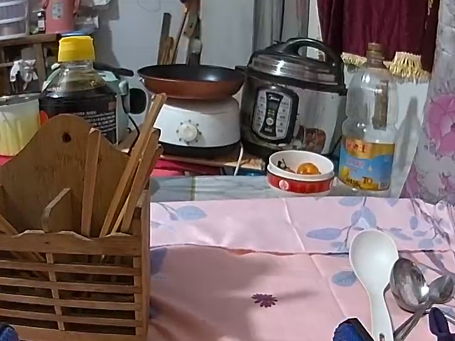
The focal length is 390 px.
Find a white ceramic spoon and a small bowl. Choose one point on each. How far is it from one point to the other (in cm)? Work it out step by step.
White ceramic spoon: pixel (372, 249), depth ≈ 43.7 cm
Small bowl: pixel (288, 181), depth ≈ 61.8 cm
Gap across the image ≈ 11.4 cm
Depth gap = 61.8 - 43.7 = 18.1 cm
Straight-line distance = √(gap across the image² + depth gap²) = √(11.4² + 18.1²) = 21.4 cm
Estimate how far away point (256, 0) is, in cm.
192.9
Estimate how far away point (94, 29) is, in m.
1.987
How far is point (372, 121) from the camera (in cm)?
63.9
